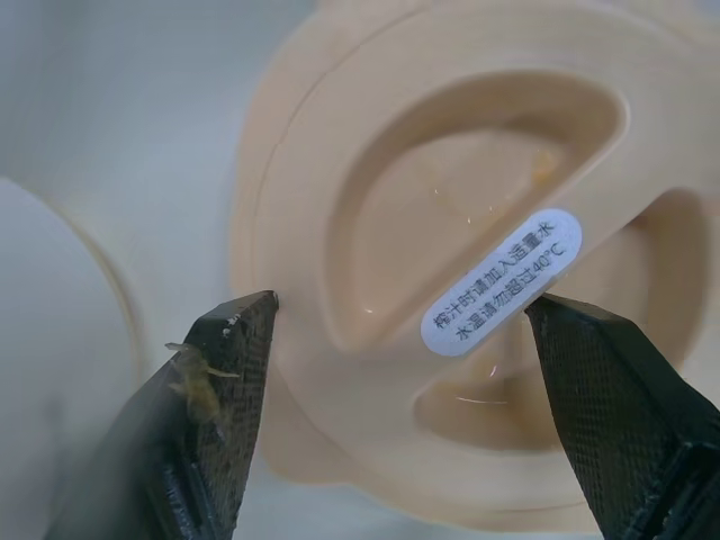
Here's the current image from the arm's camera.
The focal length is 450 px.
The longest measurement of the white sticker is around 3.7 cm.
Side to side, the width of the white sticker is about 1.2 cm.
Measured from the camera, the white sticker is 8.2 cm away.
